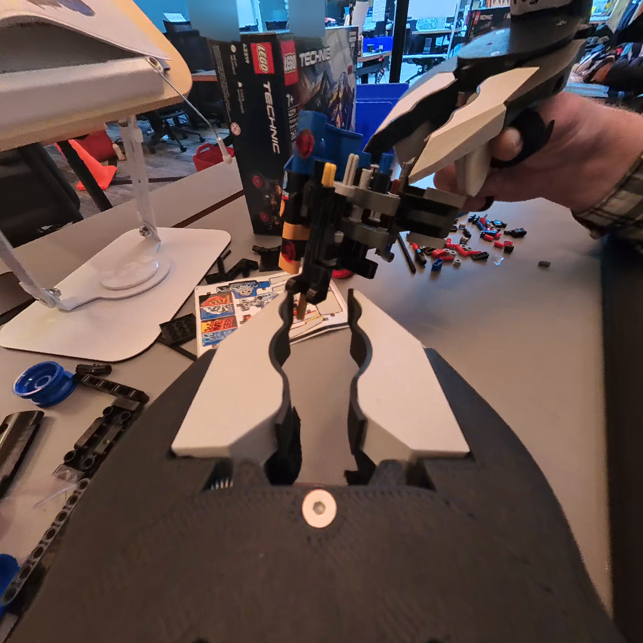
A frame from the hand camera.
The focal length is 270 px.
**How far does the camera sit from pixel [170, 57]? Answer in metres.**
0.263 metres

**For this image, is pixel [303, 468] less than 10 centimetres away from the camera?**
no

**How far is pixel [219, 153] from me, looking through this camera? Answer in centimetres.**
222.2 centimetres

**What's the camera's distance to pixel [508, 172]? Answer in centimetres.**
24.0 centimetres

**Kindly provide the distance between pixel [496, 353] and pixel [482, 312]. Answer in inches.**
1.9 inches

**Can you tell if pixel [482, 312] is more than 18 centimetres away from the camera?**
yes

